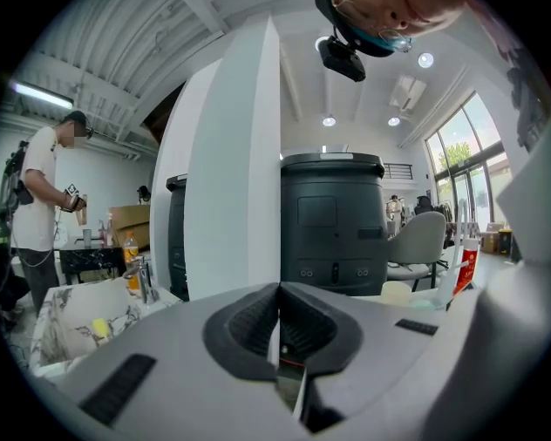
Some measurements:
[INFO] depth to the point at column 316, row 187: 0.501 metres
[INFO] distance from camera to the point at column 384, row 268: 0.448 metres
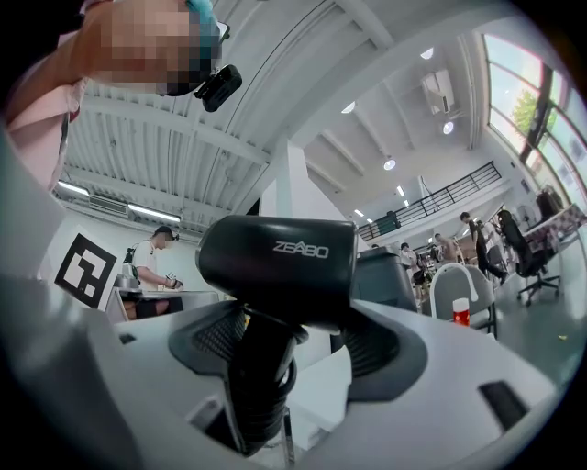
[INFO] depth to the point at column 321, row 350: 0.655 metres
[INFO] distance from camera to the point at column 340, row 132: 3.856 metres
